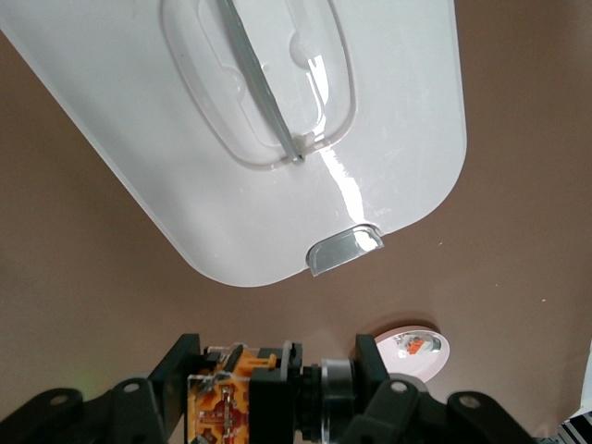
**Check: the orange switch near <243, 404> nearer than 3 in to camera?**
no

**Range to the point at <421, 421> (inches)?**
approximately 4.0 in

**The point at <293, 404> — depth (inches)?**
approximately 5.0 in

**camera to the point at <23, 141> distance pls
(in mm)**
approximately 351 mm

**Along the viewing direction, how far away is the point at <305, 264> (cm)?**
approximately 29.9 cm

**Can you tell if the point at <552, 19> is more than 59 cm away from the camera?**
no

